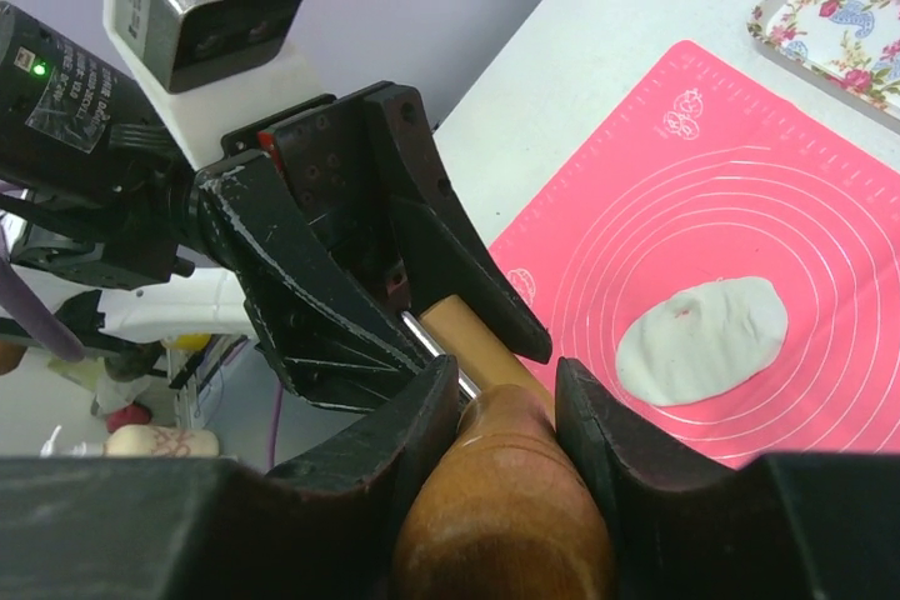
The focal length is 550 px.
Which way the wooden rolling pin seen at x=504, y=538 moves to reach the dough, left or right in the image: right.
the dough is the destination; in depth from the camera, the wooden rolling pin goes farther
